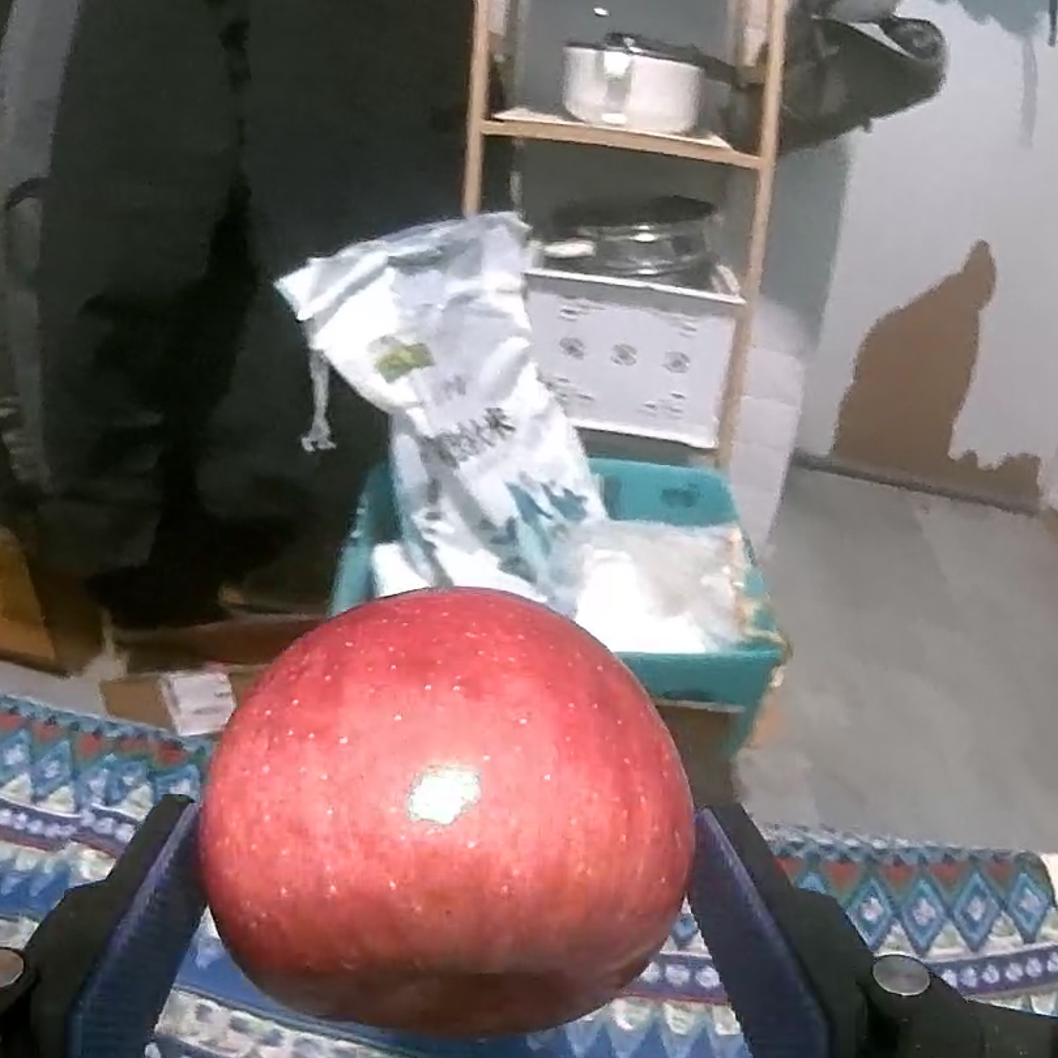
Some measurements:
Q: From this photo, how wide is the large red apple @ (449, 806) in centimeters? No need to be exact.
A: ~7 centimetres.
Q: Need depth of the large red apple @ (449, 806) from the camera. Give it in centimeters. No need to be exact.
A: ~9 centimetres.
